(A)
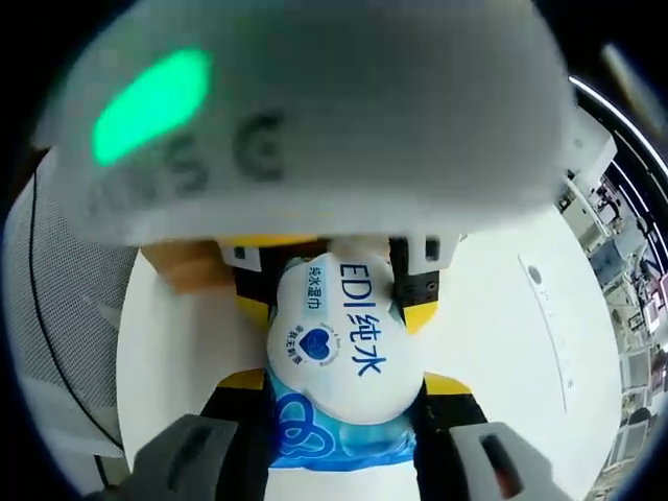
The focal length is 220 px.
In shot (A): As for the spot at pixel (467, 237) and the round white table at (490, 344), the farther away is the spot at pixel (467, 237).
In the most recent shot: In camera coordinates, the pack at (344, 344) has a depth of 9 centimeters.
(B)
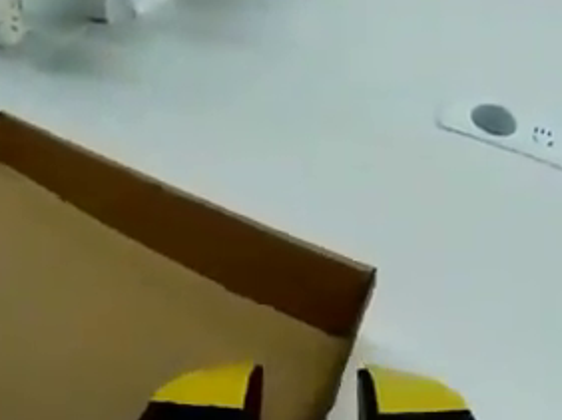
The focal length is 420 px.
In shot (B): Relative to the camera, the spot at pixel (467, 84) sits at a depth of 35 centimeters.
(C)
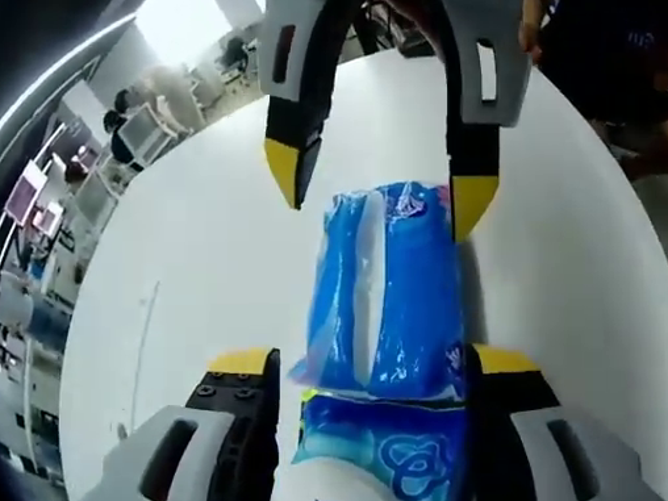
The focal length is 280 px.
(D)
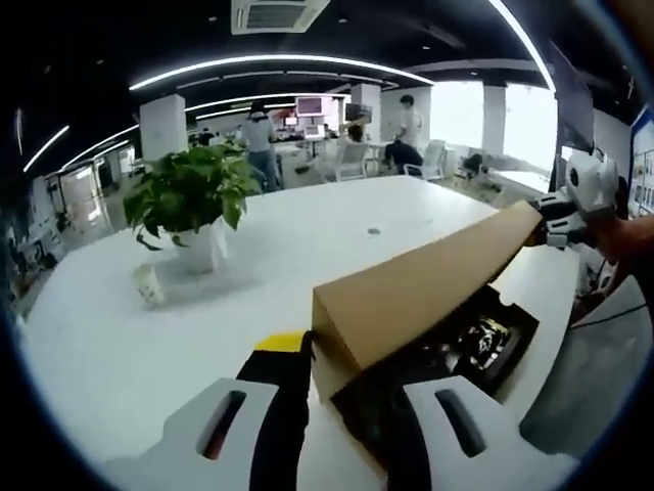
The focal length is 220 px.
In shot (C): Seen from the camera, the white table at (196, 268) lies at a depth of 32 centimeters.
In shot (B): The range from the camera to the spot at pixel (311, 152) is 30 centimeters.
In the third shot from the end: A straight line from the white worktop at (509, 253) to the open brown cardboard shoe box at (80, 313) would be 25 centimeters long.
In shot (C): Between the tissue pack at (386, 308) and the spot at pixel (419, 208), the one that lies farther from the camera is the spot at pixel (419, 208).
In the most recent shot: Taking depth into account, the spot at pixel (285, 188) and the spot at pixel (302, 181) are 29 centimeters apart.
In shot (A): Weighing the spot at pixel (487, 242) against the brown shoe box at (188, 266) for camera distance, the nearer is the brown shoe box at (188, 266).
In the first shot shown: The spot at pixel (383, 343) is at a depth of 10 centimeters.
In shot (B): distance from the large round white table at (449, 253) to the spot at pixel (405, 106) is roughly 14 centimeters
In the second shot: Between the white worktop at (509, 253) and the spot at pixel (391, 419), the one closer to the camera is the spot at pixel (391, 419).
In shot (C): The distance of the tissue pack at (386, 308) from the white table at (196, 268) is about 27 centimeters.
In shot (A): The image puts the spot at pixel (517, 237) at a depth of 33 centimeters.
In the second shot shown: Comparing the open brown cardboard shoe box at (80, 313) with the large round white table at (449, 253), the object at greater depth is the large round white table.
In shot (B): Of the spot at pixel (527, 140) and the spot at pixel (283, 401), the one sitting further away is the spot at pixel (527, 140).
